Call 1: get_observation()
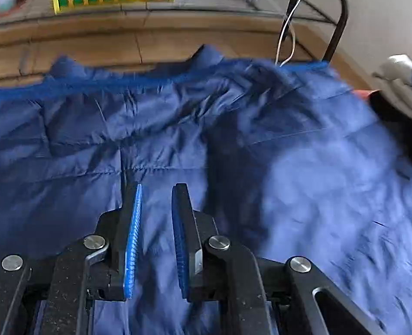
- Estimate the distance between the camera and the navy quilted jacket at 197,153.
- 8.8 in
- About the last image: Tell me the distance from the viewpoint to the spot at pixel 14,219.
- 6.0 in
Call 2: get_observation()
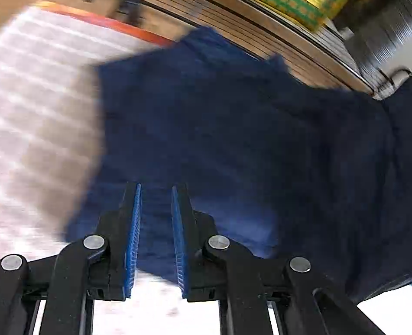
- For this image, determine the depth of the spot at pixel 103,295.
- 2.7 in
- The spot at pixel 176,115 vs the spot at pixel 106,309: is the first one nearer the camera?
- No
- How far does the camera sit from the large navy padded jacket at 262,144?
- 14.3 in
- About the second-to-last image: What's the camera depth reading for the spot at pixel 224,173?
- 8.4 in
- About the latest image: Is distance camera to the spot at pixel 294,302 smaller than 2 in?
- No
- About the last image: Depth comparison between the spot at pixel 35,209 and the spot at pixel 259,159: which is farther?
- The spot at pixel 259,159
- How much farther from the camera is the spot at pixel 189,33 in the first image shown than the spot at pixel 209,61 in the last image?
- 21.6 in
